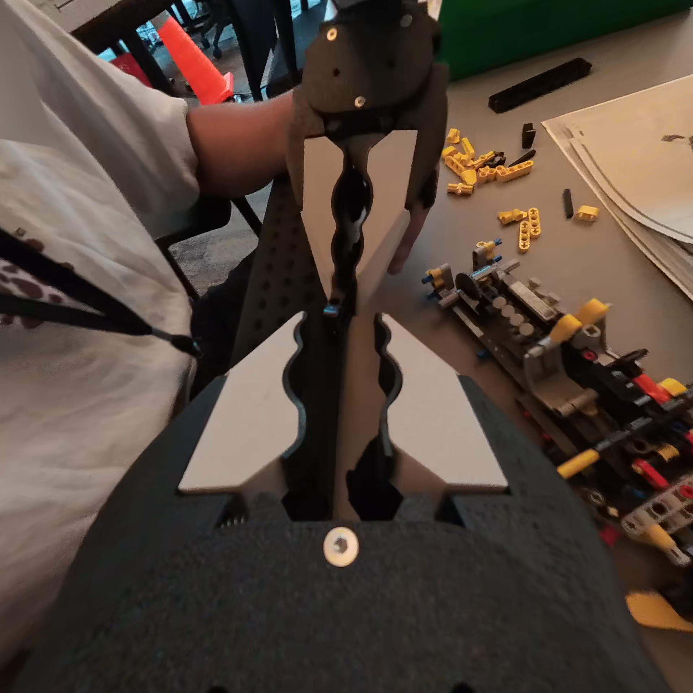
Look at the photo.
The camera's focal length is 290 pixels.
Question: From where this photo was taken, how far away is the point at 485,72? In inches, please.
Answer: 14.4 inches

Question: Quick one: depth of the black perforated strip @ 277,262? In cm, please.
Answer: 28.2 centimeters

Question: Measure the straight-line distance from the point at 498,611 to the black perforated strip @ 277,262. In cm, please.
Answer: 28.3 centimeters

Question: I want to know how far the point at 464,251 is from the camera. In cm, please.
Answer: 26.3 centimeters

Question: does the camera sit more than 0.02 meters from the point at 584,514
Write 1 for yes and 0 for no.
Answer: 1

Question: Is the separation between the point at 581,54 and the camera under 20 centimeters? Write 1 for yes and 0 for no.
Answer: 0

